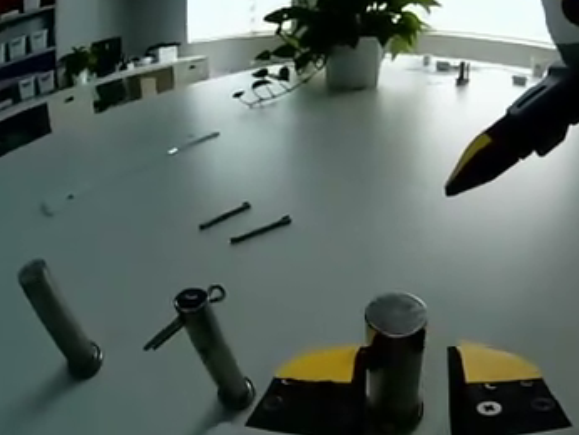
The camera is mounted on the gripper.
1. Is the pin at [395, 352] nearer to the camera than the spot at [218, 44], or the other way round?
pin at [395, 352]
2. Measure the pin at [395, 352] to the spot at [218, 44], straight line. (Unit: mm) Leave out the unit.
4023
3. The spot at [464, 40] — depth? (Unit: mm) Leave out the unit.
1920
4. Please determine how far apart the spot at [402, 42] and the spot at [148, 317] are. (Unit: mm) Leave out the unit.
834
